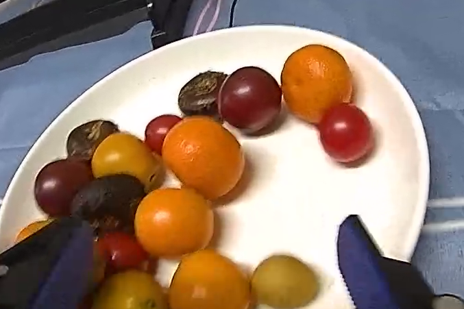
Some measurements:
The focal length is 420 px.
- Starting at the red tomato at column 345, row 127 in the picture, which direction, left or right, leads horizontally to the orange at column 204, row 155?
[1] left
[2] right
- [1]
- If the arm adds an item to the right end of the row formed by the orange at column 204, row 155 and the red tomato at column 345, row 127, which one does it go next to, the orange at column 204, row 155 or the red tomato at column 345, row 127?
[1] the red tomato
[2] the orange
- [1]
